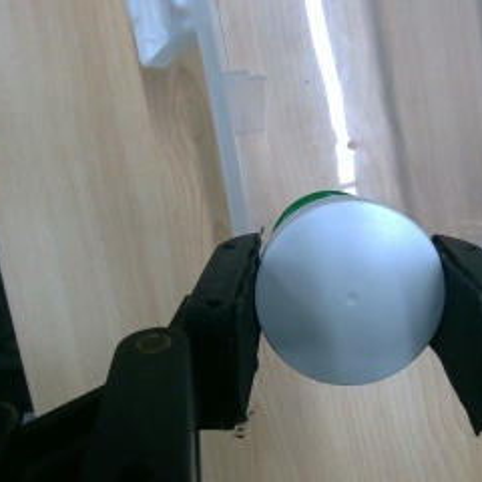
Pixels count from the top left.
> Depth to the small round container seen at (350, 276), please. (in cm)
The depth is 8.9 centimetres.
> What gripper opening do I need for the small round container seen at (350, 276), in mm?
Around 39 millimetres, I'd say.
